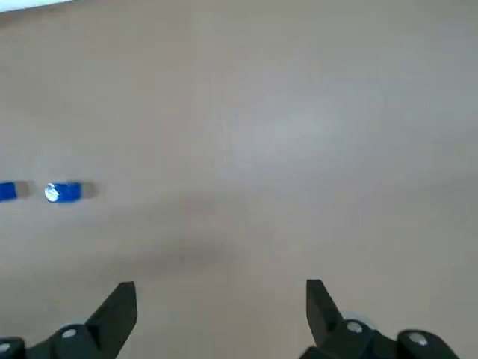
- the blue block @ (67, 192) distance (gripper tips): 40.4 cm
